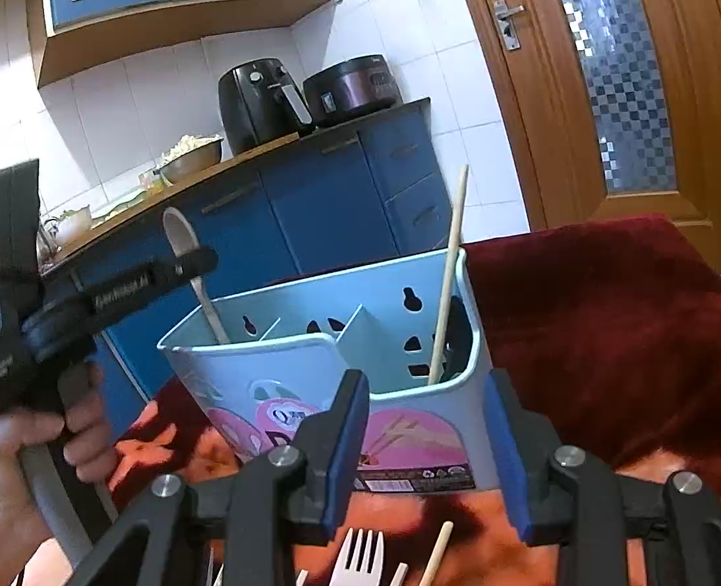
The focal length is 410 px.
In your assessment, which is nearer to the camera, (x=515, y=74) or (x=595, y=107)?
(x=595, y=107)

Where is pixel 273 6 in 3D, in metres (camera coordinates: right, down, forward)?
(-0.355, -1.013, 1.166)

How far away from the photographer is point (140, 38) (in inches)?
36.56

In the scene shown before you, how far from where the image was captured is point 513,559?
0.466ft

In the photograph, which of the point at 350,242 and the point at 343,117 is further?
the point at 343,117

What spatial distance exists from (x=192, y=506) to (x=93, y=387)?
152 mm

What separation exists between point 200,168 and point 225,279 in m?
0.354

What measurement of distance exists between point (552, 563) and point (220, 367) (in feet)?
0.610

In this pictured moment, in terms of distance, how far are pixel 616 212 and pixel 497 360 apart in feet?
3.895

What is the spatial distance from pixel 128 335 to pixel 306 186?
0.552 metres

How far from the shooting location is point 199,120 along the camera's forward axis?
1.244 m

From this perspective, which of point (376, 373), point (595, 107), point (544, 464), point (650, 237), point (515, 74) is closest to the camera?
point (544, 464)

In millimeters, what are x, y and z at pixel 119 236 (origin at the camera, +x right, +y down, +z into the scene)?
(-446, -95, 642)

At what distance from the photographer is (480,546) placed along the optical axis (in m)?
0.156

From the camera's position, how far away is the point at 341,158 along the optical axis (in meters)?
1.067

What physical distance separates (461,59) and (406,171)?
1.461ft

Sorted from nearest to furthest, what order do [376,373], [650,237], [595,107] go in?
[376,373] < [650,237] < [595,107]

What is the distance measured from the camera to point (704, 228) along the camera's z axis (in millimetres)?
945

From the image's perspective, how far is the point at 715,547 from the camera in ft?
0.134

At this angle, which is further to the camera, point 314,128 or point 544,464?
point 314,128

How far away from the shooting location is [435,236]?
1432mm

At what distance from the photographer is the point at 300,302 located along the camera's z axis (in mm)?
245

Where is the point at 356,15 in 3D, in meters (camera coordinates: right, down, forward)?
(-0.057, -1.062, 1.297)
